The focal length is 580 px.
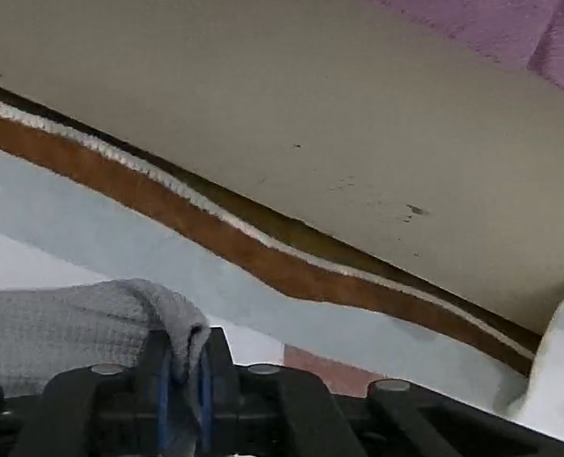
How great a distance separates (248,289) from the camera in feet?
0.796

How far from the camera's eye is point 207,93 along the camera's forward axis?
0.725 ft

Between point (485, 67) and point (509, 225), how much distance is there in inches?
4.05

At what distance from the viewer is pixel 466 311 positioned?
329 mm

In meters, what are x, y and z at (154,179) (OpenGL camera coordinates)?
(-0.053, 0.021, -0.243)

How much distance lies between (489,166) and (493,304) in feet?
0.381

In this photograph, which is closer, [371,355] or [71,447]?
[71,447]

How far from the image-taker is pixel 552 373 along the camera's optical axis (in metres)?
0.295

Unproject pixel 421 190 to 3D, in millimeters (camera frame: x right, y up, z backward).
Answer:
(64, 17, -263)

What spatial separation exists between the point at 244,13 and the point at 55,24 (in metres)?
0.070

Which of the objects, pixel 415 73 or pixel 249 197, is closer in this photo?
pixel 415 73

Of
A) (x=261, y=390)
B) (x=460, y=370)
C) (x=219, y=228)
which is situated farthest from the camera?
(x=460, y=370)

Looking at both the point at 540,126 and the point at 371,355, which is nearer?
the point at 540,126

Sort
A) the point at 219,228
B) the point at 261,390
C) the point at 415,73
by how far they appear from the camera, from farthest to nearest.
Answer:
1. the point at 219,228
2. the point at 415,73
3. the point at 261,390

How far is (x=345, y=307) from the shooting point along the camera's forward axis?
27.2 cm

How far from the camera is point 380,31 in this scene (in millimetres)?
194

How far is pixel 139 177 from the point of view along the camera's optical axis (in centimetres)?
23.9

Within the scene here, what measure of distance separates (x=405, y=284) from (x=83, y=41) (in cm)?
20.1

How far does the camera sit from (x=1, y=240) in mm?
186

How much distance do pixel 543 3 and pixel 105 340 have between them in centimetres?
16.2

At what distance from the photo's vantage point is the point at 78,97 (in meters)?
0.222

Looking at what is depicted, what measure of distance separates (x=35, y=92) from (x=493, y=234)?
22.6 centimetres

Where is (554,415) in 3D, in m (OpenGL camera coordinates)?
(0.155, -0.103, -0.293)
